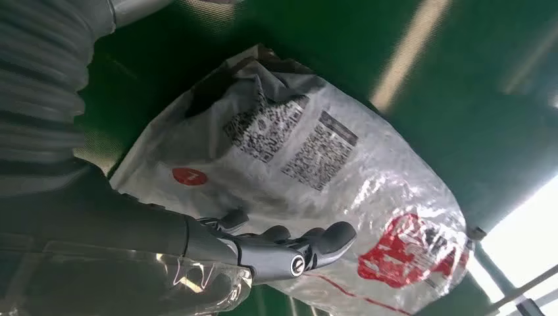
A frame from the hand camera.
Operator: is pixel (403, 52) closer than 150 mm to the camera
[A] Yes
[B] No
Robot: B
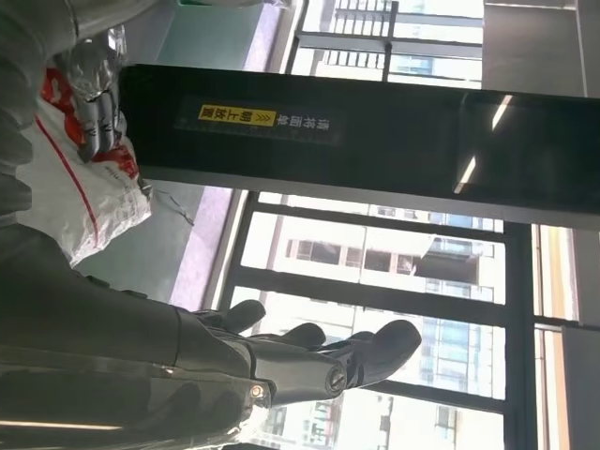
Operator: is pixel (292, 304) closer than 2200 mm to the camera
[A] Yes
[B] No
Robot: B
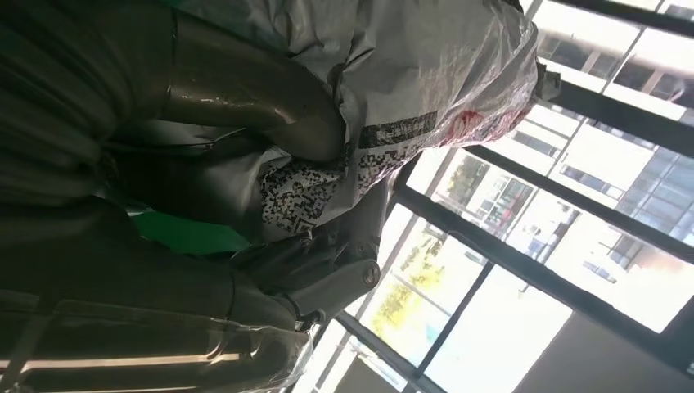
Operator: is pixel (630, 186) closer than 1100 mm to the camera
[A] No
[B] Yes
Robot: A
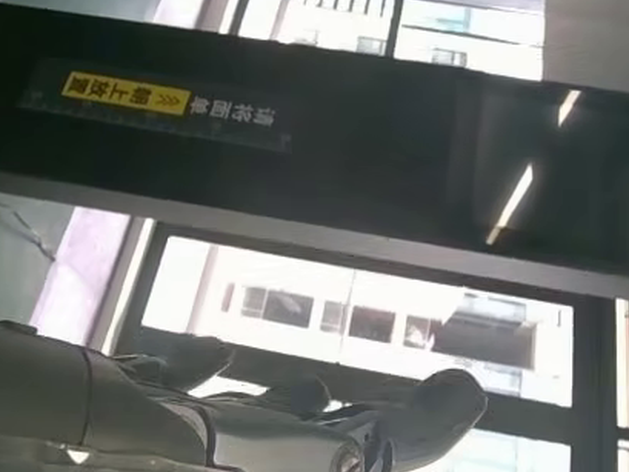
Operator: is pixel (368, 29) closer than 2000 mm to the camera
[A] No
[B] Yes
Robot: A
